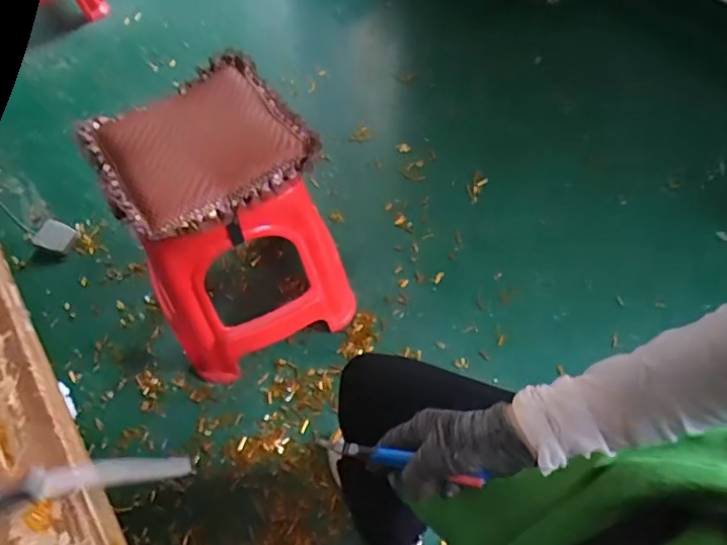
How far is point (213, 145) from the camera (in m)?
0.95
